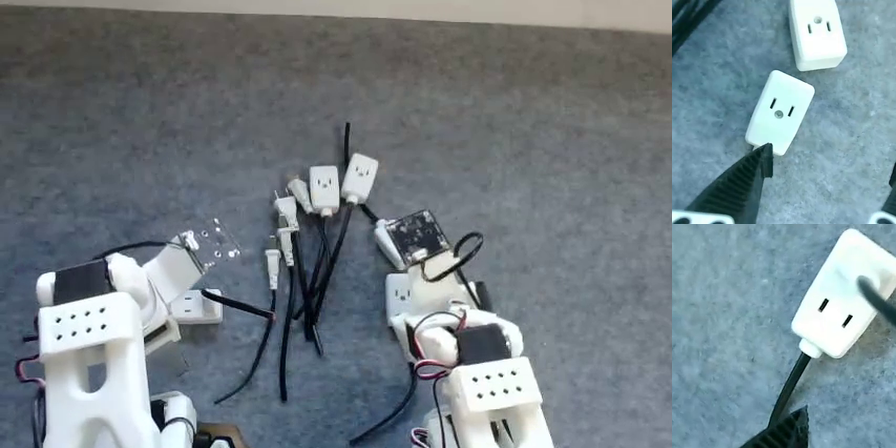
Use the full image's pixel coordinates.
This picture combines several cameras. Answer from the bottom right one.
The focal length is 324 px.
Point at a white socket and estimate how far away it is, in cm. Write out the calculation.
Location: (846, 295)
Edges: (804, 352), (879, 246)
Size in pixels = sqrt((879 - 804)^2 + (352 - 246)^2) = 130 px
Physical size: about 6.0 cm
Distance from the camera = focal length * physical size / size in pixels = 324 * 6.0 / 130 = 15.0 cm
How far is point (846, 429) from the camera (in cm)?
19.2
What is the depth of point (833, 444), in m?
0.197
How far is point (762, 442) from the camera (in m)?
0.108
